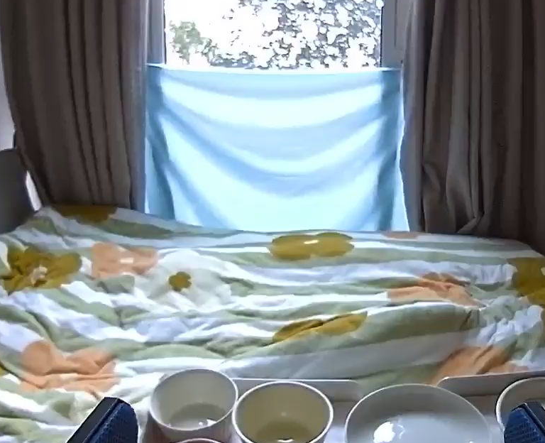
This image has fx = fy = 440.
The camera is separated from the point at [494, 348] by 92 centimetres.
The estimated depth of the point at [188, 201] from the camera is 180 centimetres.
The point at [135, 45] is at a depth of 154 centimetres.
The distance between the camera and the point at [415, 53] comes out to 152 centimetres.
